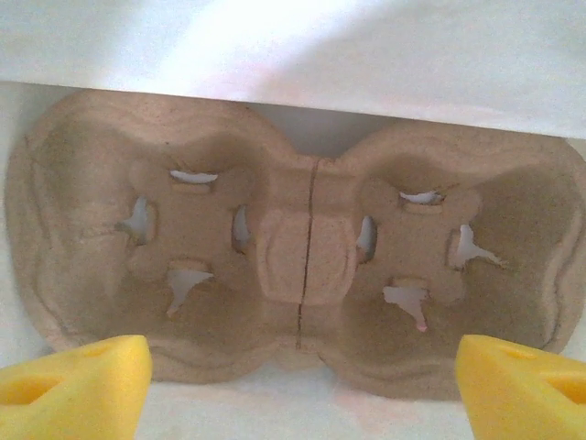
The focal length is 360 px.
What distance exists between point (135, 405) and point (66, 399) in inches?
1.09

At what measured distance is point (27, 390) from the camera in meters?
0.071

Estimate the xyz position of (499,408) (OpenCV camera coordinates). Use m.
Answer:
(0.042, 0.039, 0.075)

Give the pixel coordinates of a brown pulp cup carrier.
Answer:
[302, 247]

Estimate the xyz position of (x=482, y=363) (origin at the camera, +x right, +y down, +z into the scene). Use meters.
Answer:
(0.042, 0.033, 0.081)

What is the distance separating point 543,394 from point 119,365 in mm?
85

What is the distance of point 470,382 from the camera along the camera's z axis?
0.087 meters

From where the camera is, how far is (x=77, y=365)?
2.85 inches

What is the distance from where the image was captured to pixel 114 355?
78 mm

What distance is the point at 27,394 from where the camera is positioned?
0.234ft

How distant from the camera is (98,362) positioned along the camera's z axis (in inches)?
2.90

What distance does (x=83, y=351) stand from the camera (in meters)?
0.079

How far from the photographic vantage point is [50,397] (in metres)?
0.061

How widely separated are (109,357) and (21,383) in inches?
0.61
